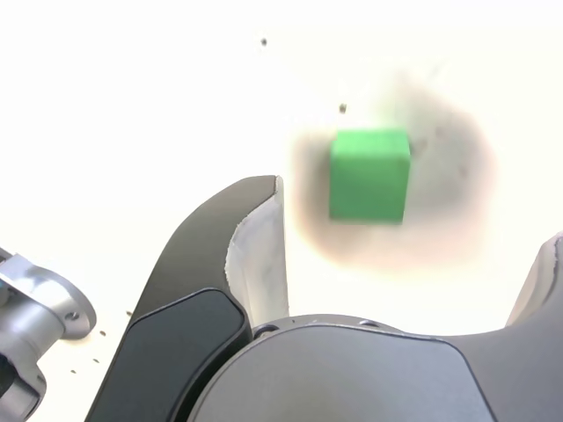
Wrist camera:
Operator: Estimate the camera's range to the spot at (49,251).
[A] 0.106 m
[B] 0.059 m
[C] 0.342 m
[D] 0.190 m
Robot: [C] 0.342 m
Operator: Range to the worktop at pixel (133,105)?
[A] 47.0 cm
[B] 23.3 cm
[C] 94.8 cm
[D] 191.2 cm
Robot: [B] 23.3 cm
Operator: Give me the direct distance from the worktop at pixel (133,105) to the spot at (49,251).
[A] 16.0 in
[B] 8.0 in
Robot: [B] 8.0 in
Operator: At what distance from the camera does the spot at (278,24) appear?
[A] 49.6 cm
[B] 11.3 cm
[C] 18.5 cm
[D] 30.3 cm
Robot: [C] 18.5 cm
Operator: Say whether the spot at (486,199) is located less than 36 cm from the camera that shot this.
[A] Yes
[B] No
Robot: [A] Yes
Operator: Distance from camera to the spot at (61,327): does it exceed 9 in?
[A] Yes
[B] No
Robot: [A] Yes
